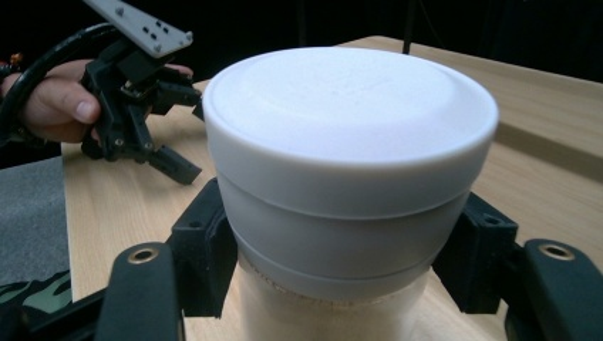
[request] Depth estimate for the white lid @ (x=351, y=120), please. No need to be exact.
[reply] 58 mm
[request] Which lies at the greater depth: the spot at (x=580, y=152) or the spot at (x=282, y=104)?
[reply] The spot at (x=580, y=152)
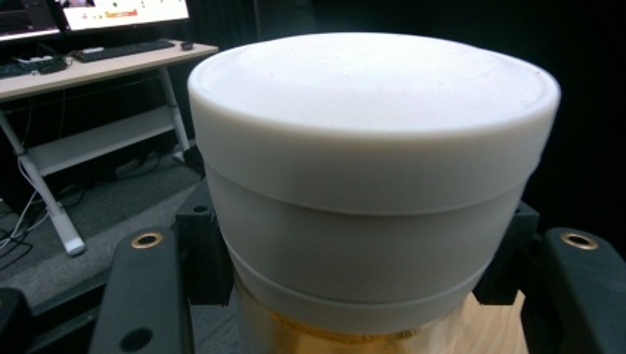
[request] Depth estimate for the spot at (x=138, y=16), please. No need to be exact.
[reply] 1491 mm
[request] Which lies at the greater depth: the spot at (x=121, y=123) or the jar @ (x=369, y=168)?
[reply] The spot at (x=121, y=123)
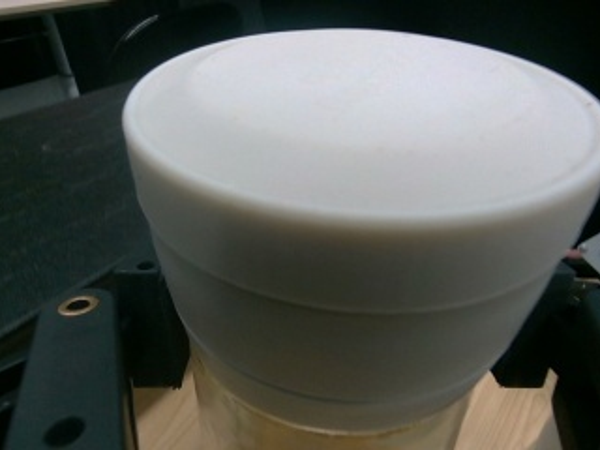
[request] Depth estimate for the spot at (x=47, y=47), please. No need to be exact.
[reply] 1574 mm
[request] Which lies at the greater depth: the spot at (x=47, y=59) or the spot at (x=79, y=302)?
[reply] The spot at (x=47, y=59)
